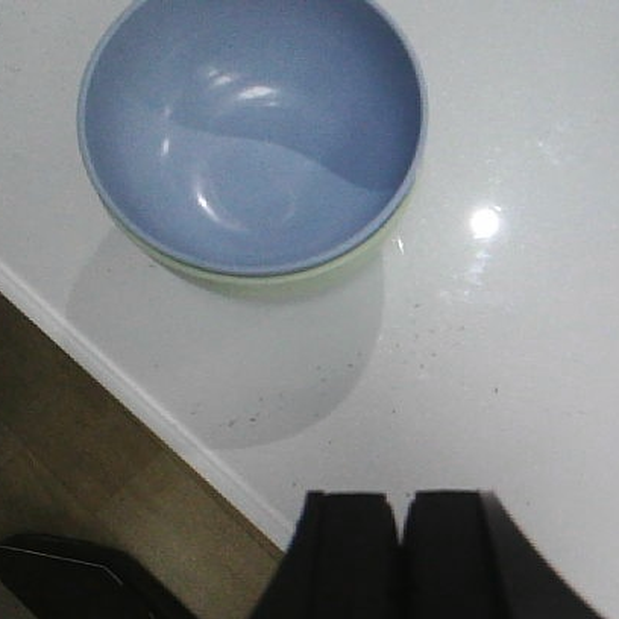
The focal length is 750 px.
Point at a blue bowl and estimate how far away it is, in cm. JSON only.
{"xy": [251, 129], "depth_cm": 35.2}
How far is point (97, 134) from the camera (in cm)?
29.4
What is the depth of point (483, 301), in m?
0.350
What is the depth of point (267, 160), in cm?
35.2
